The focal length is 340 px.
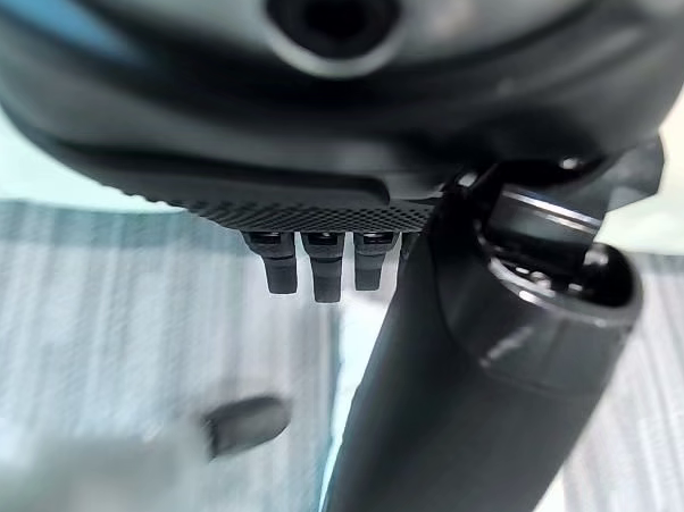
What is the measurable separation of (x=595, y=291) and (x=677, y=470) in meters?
1.168

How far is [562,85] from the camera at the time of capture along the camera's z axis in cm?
5.1

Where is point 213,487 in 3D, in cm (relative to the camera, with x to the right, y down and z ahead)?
(-19.8, 35.7, 53.1)

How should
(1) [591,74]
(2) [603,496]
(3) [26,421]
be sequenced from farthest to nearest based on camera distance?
1. (2) [603,496]
2. (3) [26,421]
3. (1) [591,74]

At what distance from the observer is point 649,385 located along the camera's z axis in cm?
79.2

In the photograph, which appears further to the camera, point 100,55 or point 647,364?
point 647,364

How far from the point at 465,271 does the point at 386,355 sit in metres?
0.029

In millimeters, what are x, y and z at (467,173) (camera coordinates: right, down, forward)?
(24, -16, 64)

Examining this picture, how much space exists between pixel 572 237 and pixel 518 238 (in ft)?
0.035

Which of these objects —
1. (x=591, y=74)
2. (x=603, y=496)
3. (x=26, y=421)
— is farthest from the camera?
(x=603, y=496)

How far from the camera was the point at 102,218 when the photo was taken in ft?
1.931

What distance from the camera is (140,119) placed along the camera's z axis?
0.197 feet

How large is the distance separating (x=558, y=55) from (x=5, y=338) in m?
0.723

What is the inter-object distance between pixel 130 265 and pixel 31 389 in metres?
0.219

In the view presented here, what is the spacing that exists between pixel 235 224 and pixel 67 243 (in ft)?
2.048

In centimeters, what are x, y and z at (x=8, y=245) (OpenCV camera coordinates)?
(-50.9, -1.5, 55.3)

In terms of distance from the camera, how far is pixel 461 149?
0.193 ft

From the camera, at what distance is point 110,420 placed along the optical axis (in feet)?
1.725

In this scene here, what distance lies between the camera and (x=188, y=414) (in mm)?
548

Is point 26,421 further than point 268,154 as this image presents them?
Yes

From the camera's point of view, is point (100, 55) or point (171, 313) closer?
point (100, 55)

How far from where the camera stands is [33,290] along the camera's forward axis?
0.548 metres

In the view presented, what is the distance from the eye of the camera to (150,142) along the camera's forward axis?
0.209ft
